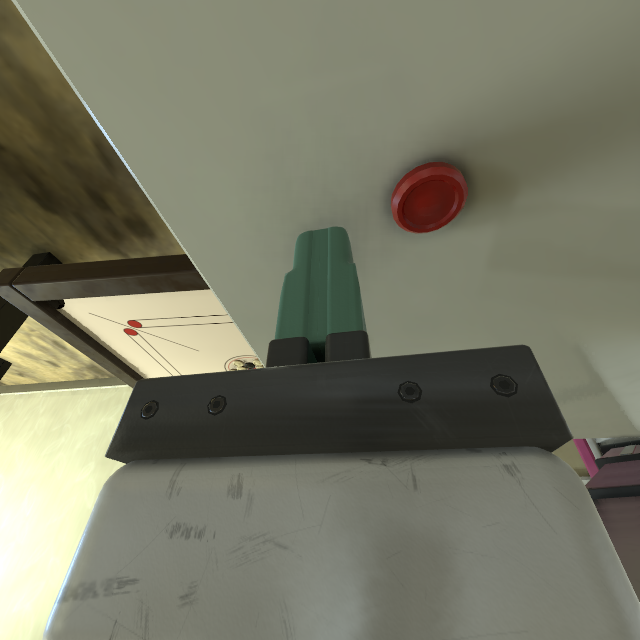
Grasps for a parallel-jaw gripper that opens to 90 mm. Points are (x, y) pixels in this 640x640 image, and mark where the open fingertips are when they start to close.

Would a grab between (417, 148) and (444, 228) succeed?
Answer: Yes

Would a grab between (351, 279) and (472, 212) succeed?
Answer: No

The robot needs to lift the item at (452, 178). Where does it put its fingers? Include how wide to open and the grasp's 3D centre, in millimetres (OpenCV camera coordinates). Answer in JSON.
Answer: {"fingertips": [[369, 223], [493, 163]], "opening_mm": 53, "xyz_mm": [46, -54, 129]}

